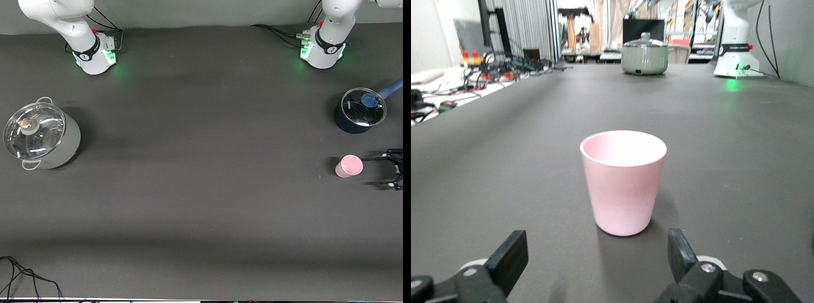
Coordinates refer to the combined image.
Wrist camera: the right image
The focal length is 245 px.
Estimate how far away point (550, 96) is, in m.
0.79
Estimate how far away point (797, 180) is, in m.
0.31
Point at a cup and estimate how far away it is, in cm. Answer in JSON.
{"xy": [622, 181], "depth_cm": 19.2}
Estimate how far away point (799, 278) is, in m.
0.18
